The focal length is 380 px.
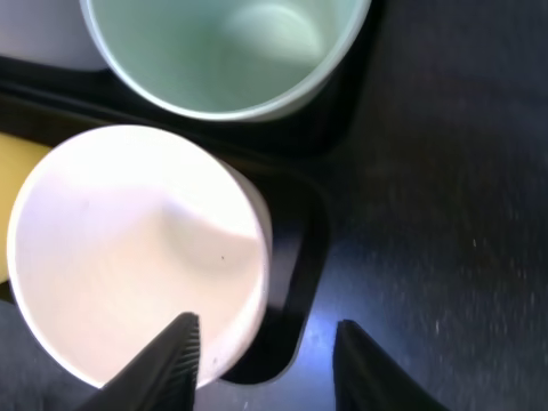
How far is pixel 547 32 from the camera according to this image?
0.17m

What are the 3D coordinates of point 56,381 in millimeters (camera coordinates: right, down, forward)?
(-123, 100, 207)

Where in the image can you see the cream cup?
(134,251)

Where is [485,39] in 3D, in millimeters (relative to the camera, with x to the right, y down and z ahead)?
(95, -74, 168)

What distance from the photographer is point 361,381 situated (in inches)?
3.11

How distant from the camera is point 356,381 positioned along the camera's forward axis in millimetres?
82

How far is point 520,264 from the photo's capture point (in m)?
0.17

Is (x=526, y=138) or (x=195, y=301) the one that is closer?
(x=195, y=301)

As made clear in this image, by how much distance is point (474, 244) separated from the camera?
0.574ft

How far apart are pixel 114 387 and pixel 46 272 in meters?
0.05

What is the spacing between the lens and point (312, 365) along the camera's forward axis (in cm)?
18.8

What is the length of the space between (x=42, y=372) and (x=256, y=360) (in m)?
0.12

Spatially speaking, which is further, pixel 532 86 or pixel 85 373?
pixel 532 86

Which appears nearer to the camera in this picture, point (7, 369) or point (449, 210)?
point (449, 210)

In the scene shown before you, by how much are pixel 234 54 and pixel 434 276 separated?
0.14 meters

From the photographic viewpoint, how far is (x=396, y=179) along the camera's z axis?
176mm

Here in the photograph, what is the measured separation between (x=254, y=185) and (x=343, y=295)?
0.227 feet

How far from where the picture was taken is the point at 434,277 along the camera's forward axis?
0.18 metres

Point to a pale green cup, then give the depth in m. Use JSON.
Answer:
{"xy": [226, 51], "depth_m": 0.181}
